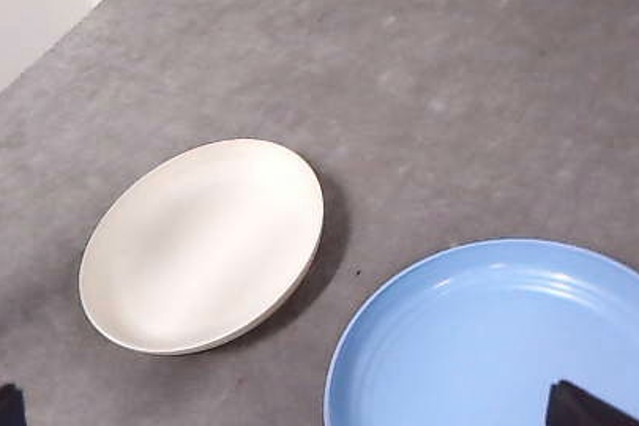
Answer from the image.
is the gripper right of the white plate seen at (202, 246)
yes
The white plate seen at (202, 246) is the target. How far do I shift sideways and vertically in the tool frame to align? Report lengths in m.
left 0.065 m and down 0.139 m
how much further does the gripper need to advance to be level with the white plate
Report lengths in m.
0.412 m
